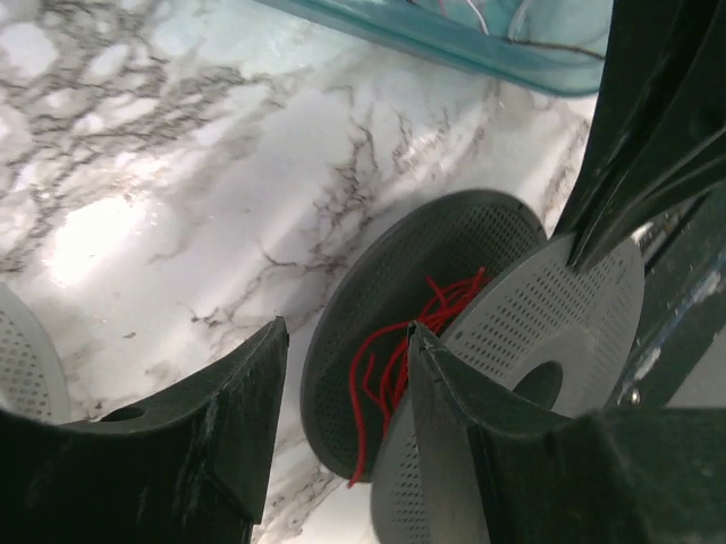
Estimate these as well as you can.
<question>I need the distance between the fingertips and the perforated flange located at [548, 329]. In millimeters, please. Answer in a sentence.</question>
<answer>The perforated flange located at [548, 329] is located 103 mm from the end effector's fingertips.</answer>
